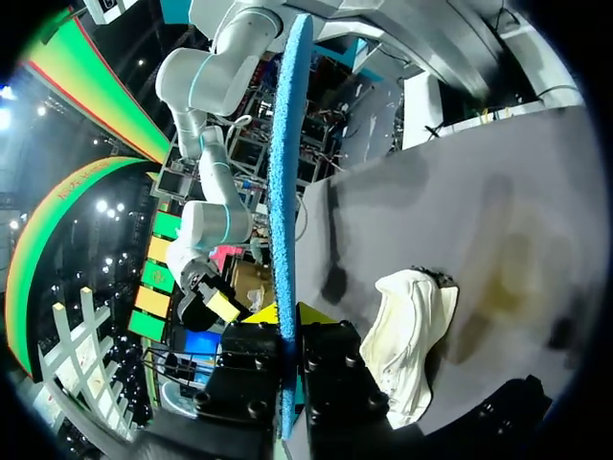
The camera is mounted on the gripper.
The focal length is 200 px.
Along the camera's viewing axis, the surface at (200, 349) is 486.6 centimetres out.
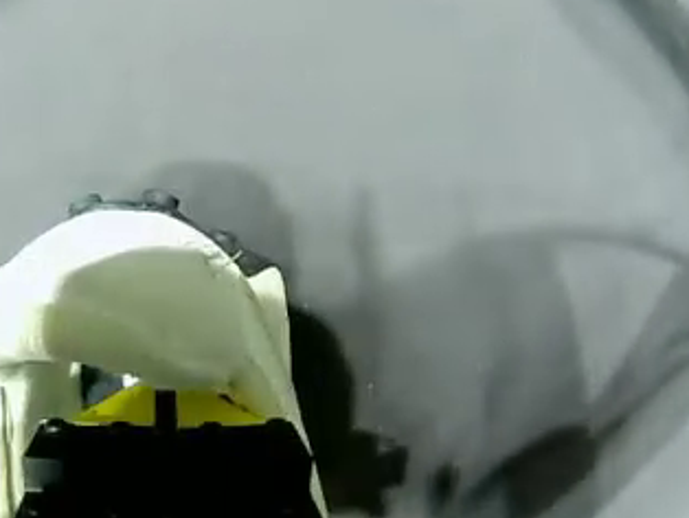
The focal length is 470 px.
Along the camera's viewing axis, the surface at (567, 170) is 22.6 centimetres out.
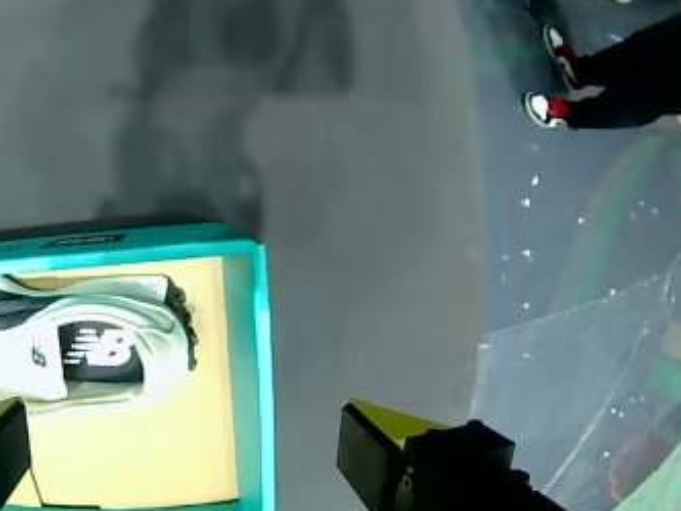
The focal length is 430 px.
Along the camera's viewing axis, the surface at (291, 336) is 39.5 centimetres out.
